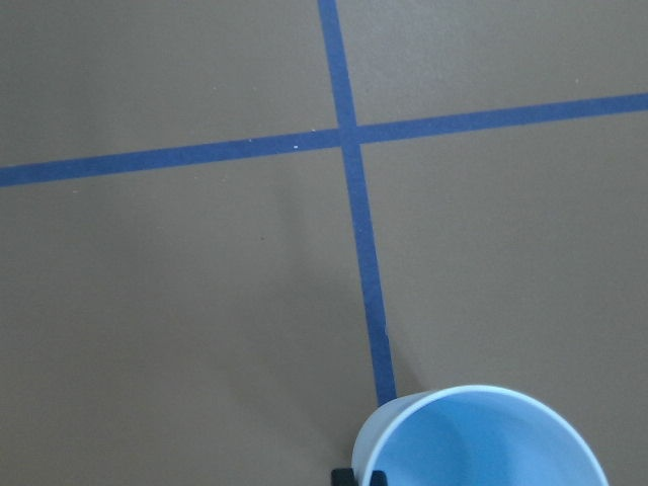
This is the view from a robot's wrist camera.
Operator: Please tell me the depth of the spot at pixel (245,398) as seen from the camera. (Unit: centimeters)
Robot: 23.4 centimetres
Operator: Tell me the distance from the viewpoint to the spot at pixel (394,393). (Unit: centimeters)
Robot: 24.1 centimetres
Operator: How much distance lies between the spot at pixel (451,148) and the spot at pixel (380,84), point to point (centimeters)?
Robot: 5.2 centimetres
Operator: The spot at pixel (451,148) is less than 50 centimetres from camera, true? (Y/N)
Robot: Y
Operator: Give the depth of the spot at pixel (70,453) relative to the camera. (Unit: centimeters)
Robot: 22.6 centimetres
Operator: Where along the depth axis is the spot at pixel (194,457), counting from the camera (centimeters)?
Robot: 22.9 centimetres
